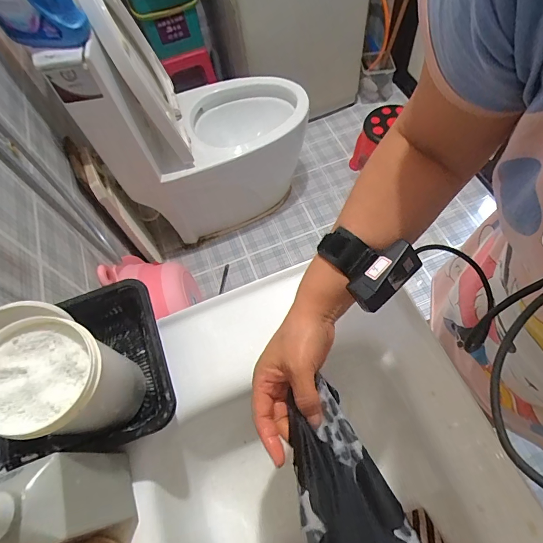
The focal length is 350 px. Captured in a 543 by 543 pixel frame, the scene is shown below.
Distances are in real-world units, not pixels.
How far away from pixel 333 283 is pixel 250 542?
377mm

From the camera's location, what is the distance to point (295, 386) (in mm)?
310

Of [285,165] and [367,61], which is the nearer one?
[285,165]

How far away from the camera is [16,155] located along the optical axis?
679 mm

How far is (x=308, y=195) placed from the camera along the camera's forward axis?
1.510 meters

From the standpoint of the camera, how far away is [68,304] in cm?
41.4

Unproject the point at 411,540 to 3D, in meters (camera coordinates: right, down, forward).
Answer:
(0.098, 0.187, 0.235)

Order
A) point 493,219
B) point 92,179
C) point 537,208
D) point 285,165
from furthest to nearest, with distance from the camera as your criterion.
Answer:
point 285,165, point 92,179, point 493,219, point 537,208

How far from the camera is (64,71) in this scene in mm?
781

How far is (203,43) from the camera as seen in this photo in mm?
1628

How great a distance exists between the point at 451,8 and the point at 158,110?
920 millimetres

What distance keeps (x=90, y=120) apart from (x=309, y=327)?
834mm

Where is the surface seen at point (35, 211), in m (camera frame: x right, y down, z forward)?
(-0.417, -0.106, 0.658)

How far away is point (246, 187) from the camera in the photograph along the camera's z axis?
1313 mm

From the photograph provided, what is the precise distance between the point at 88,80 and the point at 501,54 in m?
0.848

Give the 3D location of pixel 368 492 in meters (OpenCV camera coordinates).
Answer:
(0.076, 0.171, 0.265)

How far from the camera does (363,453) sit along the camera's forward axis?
0.917 ft

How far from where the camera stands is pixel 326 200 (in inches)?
58.89

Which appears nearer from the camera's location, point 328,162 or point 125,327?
point 125,327

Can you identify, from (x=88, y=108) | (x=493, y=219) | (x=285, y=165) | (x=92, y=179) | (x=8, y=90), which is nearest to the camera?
(x=493, y=219)

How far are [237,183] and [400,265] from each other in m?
1.028

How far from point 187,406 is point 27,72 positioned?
939mm
